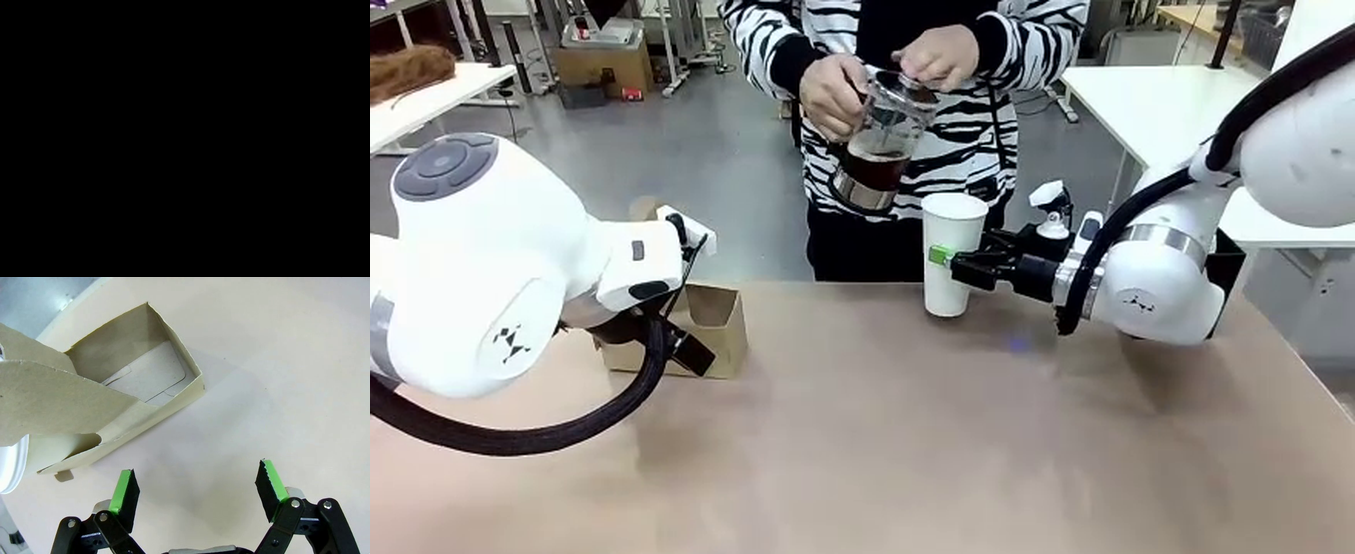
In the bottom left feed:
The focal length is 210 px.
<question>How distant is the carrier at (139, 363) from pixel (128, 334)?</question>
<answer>about 60 mm</answer>
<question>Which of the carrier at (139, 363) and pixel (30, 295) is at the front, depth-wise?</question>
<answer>the carrier at (139, 363)</answer>
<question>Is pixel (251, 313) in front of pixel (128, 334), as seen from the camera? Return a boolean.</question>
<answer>false</answer>
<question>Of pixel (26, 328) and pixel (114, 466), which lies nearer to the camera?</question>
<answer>pixel (114, 466)</answer>
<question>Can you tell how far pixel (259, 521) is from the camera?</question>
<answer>about 221 mm</answer>
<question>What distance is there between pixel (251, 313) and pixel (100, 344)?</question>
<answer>about 183 mm</answer>
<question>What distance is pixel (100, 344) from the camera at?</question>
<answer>about 184 mm</answer>
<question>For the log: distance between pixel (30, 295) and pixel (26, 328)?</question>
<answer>about 429 mm</answer>
